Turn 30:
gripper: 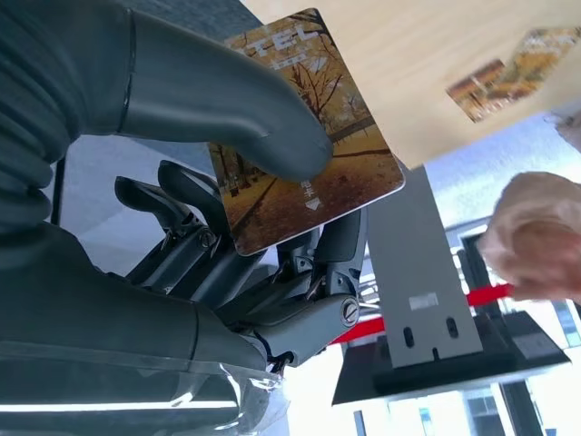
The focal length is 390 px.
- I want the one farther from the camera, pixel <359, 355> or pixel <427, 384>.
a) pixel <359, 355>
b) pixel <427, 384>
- a
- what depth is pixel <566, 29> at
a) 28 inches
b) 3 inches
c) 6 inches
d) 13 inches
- d
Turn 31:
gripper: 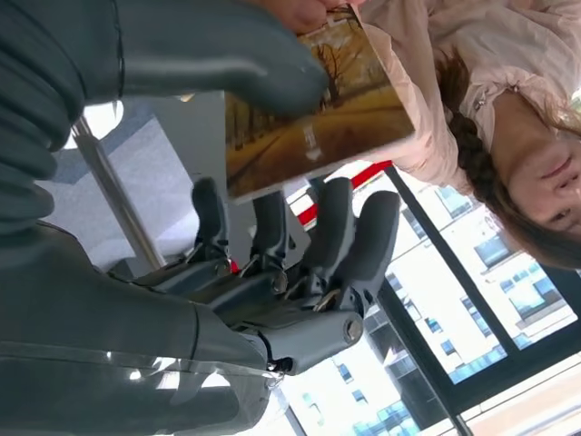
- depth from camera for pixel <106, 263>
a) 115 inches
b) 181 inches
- a
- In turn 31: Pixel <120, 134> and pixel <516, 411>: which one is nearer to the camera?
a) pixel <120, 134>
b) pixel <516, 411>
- a
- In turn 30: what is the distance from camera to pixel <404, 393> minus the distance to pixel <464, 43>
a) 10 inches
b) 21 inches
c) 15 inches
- b
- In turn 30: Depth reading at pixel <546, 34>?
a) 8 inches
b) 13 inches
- b
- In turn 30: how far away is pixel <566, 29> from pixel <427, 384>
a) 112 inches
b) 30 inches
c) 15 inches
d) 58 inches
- b
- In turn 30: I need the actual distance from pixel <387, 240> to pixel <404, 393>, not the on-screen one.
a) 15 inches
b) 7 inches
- a
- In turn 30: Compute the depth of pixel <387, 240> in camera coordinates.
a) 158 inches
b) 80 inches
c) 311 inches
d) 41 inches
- d
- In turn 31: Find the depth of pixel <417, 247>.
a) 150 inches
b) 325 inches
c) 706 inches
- a
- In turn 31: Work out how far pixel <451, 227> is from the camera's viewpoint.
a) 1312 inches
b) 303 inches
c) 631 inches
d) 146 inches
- d
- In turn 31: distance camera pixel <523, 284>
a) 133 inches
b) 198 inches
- a
